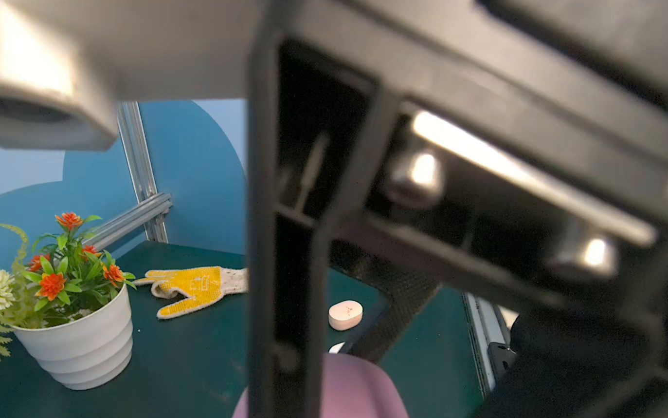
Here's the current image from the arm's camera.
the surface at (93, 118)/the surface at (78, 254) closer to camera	The surface at (93, 118).
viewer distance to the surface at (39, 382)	40cm.
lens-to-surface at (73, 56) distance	6cm.
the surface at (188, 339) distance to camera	48cm.
